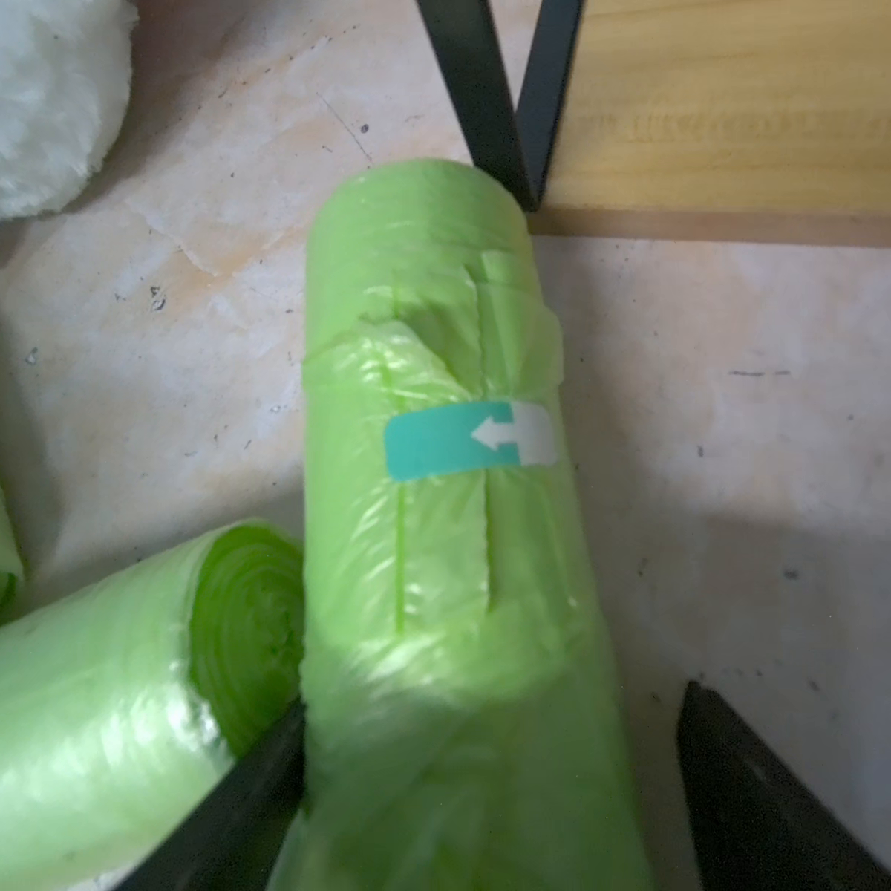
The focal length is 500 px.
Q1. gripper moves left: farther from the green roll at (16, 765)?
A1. no

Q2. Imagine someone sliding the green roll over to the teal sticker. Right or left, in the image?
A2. right

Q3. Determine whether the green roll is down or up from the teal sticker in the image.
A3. down

